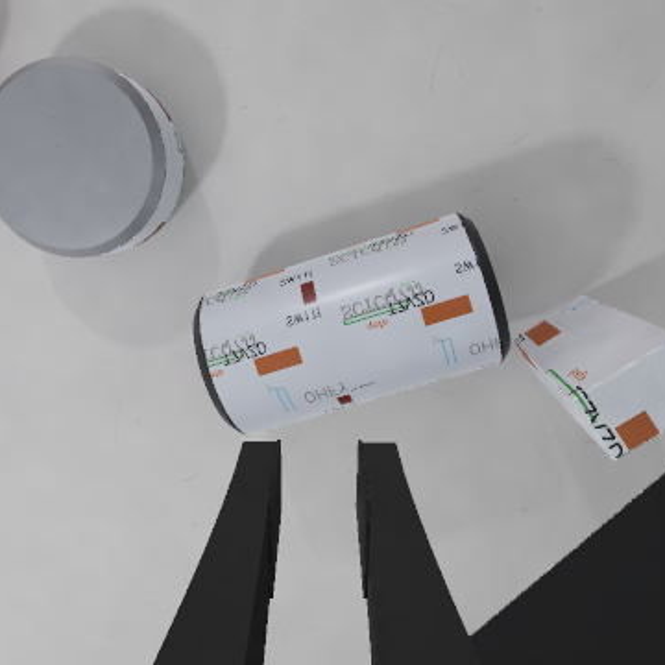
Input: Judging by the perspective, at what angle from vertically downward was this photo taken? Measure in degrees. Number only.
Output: 12
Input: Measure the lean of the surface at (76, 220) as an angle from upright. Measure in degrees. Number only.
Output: 90
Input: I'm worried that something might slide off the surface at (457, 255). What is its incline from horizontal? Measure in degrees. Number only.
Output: 35
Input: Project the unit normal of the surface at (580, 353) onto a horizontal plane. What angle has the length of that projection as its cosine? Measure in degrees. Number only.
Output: 0
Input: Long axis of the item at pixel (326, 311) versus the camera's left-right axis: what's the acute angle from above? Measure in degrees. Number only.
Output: 18
